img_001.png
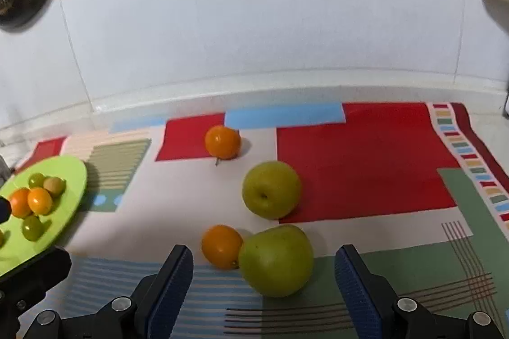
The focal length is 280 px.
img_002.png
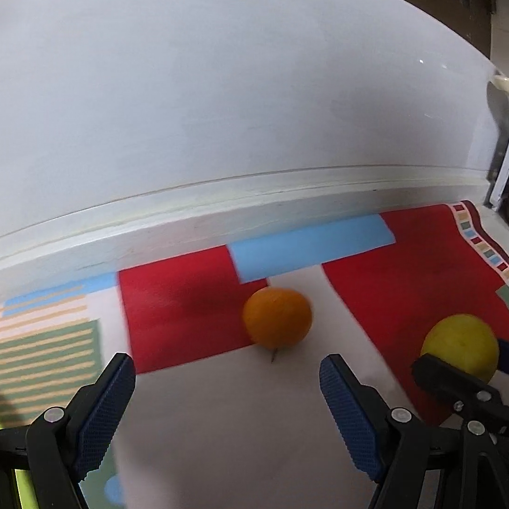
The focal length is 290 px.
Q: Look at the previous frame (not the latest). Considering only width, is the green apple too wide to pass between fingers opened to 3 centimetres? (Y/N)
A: Y.
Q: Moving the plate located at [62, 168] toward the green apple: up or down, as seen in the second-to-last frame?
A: Down.
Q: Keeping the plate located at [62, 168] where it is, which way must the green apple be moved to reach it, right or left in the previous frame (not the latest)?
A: Left.
